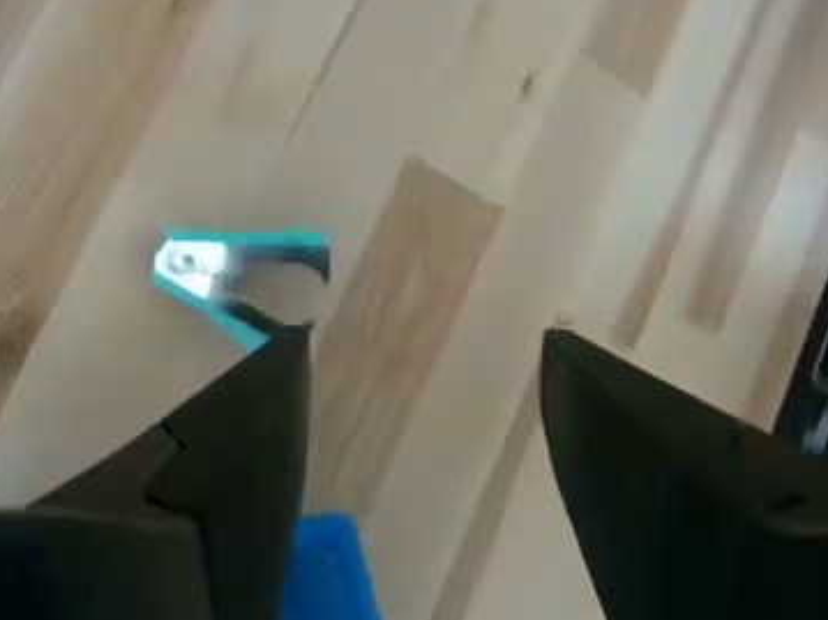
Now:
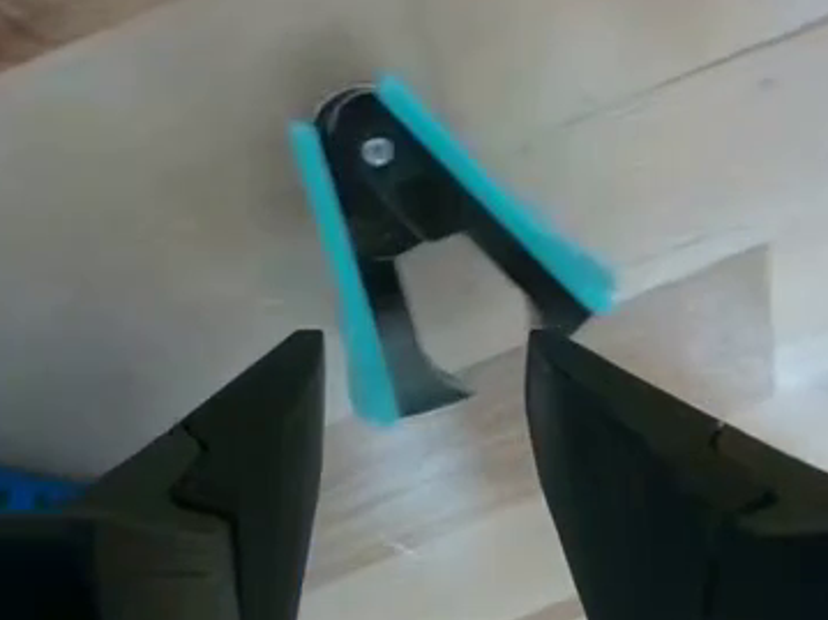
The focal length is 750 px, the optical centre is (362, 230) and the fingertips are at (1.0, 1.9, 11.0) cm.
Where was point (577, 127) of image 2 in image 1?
[270, 178]
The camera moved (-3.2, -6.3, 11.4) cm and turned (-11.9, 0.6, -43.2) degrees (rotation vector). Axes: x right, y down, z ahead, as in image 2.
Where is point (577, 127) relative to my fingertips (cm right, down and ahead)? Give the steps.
Same point in image 1: (270, 178)
Lens distortion: small
Without the rotation = (270, 178) rotated by (11.9, -0.6, 43.2) degrees = (380, -24)
Disparity in x = 380 - 577 = -197 px
Pixels from centre = 380 - 362 = 18 px
Depth = (focal length * move right - pixels from centre * move ahead) / disparity = (750 * (-3.2) - 18 * 11.4) / (-197) = (-2400 - 205.2) / (-197) = -2605.2 / (-197) = 13.2 cm
Right of the camera = (x - centre x) * depth / focal length = (577 - 362) * 13.2 / 750 = 3.8 cm
Down from the camera = (y - centre y) * depth / focal length = (127 - 230) * 13.2 / 750 = -1.8 cm
Offset = (right, down, depth) - fingertips = (3.8, -1.8, 13.2) - (1.0, 1.9, 11.0) = (2.8, -3.7, 2.2) cm
Between the fingers? no
